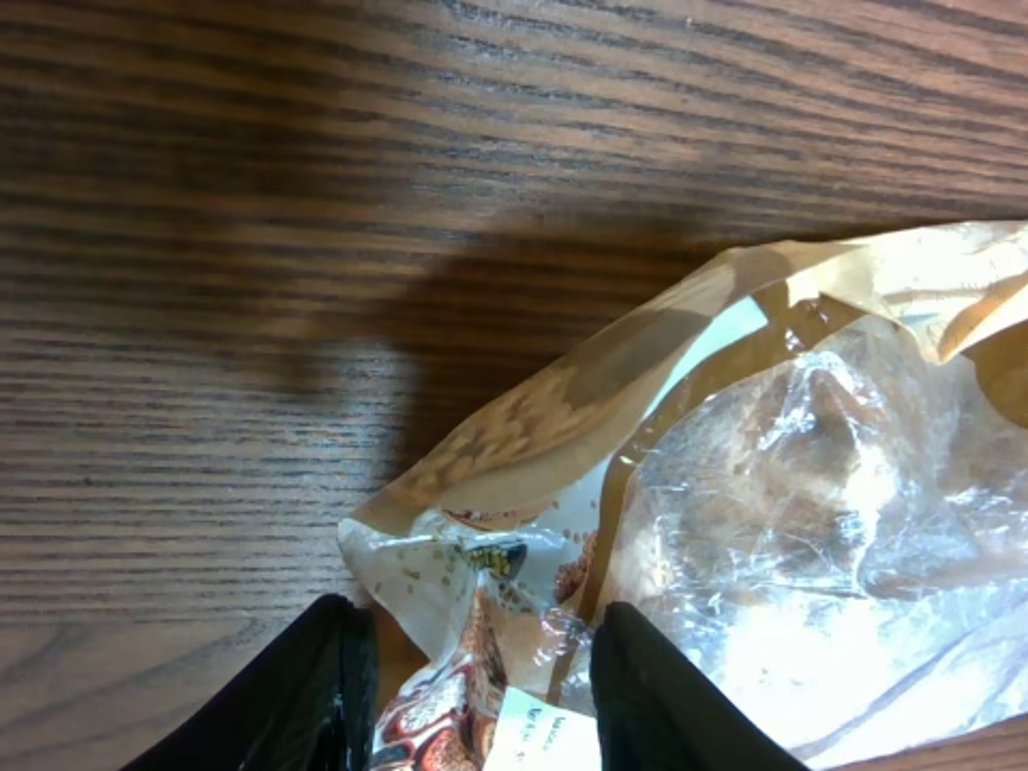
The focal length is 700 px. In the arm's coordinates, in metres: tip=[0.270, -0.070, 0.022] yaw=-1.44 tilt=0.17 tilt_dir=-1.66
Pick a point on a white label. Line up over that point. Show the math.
White label: at (538, 737)
Going straight down, the gripper lands at: (470, 633)
Gap right in the image ≈ 0.009 m
Gap up in the image ≈ -0.010 m
Image right, in the arm's axes = (cos(yaw), sin(yaw)) = (cos(-1.44), sin(-1.44)) = (0.130, -0.991)
Image up, in the arm's axes = (-sin(yaw), cos(yaw)) = (0.991, 0.130)
Move = gap right × image right + gap up × image up = 0.009 × (0.130, -0.991) + (-0.010) × (0.991, 0.130) = (-0.009, -0.010) m
Target = tip + move = (0.270, -0.070) + (-0.009, -0.010) = (0.261, -0.080) m
Distance to move = √((-0.009)² + (-0.010)²) = 0.013 m
Lined up to begin with (within 0.02 m)? 0.013 < 0.02, so yes
